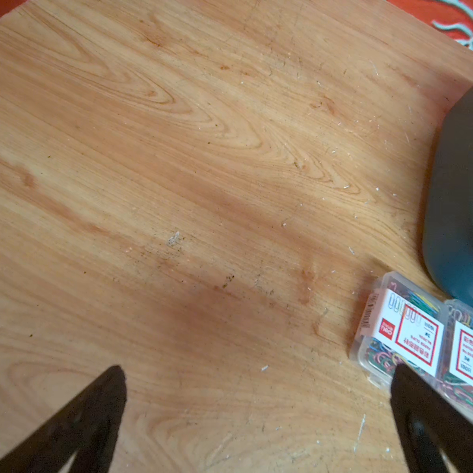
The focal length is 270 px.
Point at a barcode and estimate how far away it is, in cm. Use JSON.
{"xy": [375, 294], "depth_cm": 19.4}
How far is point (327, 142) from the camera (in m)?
0.259
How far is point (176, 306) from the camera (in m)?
0.177
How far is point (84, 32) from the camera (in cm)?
24.1
